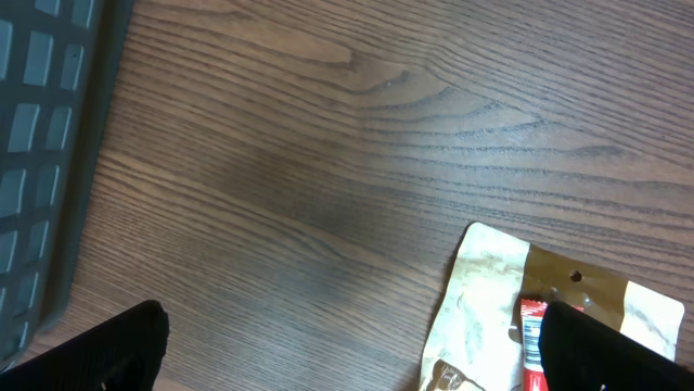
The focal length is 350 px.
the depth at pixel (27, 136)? 18.8 cm
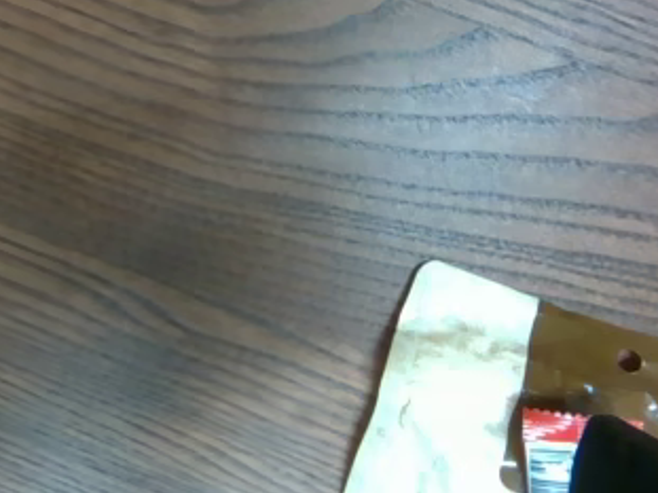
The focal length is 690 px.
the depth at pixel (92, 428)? 25.4 cm
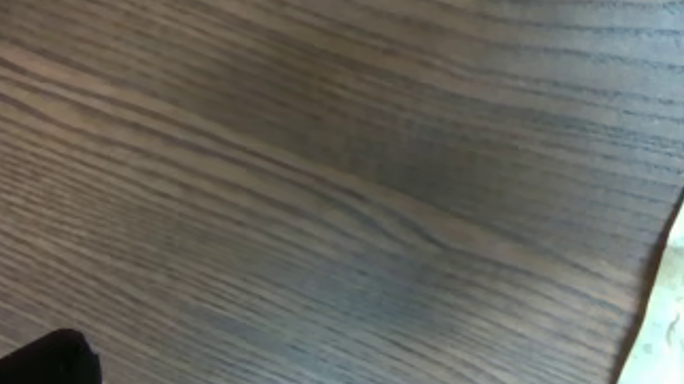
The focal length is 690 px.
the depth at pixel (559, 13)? 22.5 cm
